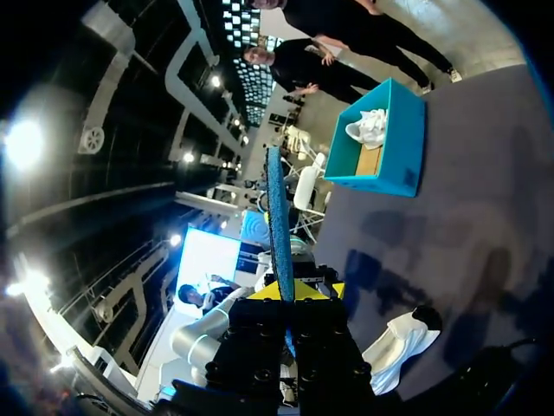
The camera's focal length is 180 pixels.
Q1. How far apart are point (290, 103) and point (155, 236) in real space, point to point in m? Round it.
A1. 6.7 m

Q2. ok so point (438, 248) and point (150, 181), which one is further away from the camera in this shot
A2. point (150, 181)

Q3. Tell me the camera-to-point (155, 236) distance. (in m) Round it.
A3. 4.7 m

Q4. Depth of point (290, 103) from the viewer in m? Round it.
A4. 6.1 m

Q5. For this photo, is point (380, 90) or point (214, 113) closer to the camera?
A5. point (380, 90)

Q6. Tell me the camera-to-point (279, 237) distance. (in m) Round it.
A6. 0.1 m

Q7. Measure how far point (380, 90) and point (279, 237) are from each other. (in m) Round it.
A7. 0.6 m

